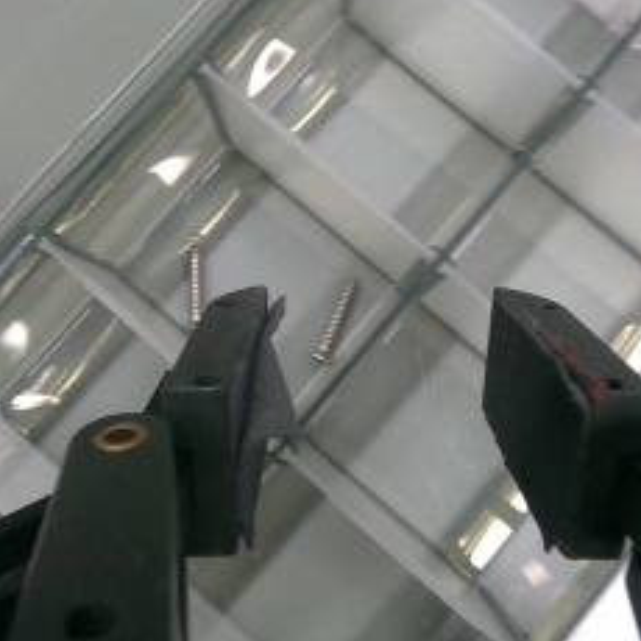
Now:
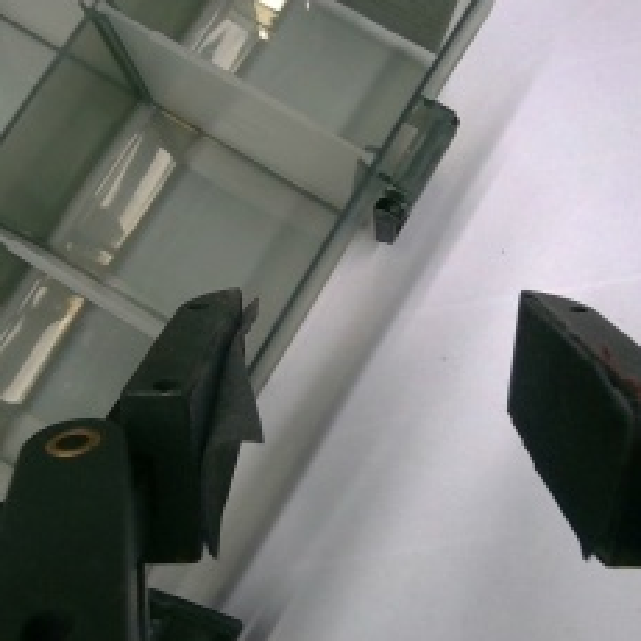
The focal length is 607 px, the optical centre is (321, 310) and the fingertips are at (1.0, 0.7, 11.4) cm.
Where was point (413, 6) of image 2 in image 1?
out of view
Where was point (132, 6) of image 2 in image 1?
[611, 95]
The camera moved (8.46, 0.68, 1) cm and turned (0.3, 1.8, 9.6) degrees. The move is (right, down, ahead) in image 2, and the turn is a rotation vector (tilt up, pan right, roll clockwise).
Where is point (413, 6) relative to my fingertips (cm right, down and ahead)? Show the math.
Match in image 1: out of view, so can't triangulate
Depth ≈ 14.4 cm
Right of the camera = (x - centre x) · depth / focal length = (413 - 321) · 14.4 / 607 = 2.2 cm
Down from the camera = (y - centre y) · depth / focal length = (6 - 310) · 14.4 / 607 = -7.2 cm
From the fingertips = (right, down, depth) - fingertips = (2.2, -7.2, 14.4) - (1.0, 0.7, 11.4) = (1.2, -7.9, 3.0) cm
Would closing now pinch that exact spot? no
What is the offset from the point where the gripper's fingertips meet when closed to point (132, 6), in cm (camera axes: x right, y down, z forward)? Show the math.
Match in image 1: (611, 95)
Lens distortion: small
With the camera's turn undone = (611, 95) rotated by (-0.3, -1.8, -9.6) degrees = (549, 58)
Disparity in x = 549 - 132 = 417 px
Pixels from centre = 549 - 321 = 228 px
Depth = (focal length · move right - pixels from centre · move ahead) / disparity = (607 · 8.46 - 228 · 1) / 417 = (5135.22 - 228) / 417 = 4907.22 / 417 = 11.8 cm
Right of the camera = (x - centre x) · depth / focal length = (132 - 321) · 11.8 / 607 = -3.7 cm
Down from the camera = (y - centre y) · depth / focal length = (6 - 310) · 11.8 / 607 = -5.9 cm
From the fingertips = (right, down, depth) - fingertips = (-3.7, -5.9, 11.8) - (1.0, 0.7, 11.4) = (-4.7, -6.6, 0.4) cm
Would closing now pinch that exact spot? no
